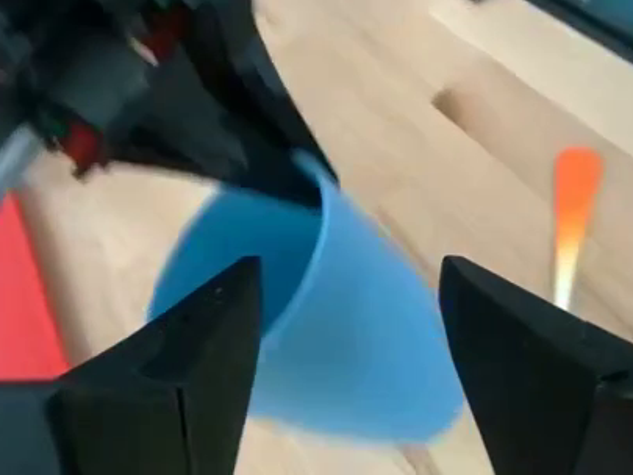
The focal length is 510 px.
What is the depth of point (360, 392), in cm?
14.9
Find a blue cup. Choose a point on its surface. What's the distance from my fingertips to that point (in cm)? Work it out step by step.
Where the fingertips would meet: pixel (354, 287), depth ≈ 11.0 cm
Blue cup: pixel (357, 380), depth ≈ 14.6 cm
Ahead = object depth - fingertip depth = 14.6 - 11.0 = 3.6 cm
Right of the fingertips ≈ 0.4 cm
Down from the fingertips ≈ 3.3 cm
Distance = √(ahead² + right² + down²) = √(3.6² + 0.4² + 3.3²) = 4.9 cm
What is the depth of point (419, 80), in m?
0.322
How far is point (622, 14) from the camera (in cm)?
29.6
